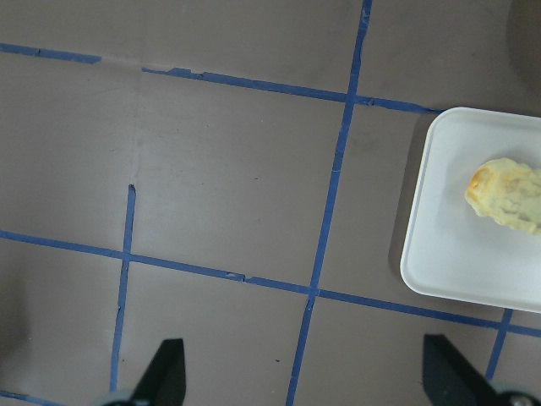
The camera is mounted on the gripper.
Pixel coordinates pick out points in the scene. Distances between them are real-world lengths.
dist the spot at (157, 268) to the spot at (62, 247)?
13.1 cm
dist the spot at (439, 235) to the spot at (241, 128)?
26.8 cm
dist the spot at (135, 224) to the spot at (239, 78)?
22.5 cm
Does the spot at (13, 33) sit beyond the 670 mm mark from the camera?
no
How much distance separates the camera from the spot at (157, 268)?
51.2 cm
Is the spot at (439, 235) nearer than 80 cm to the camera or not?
yes
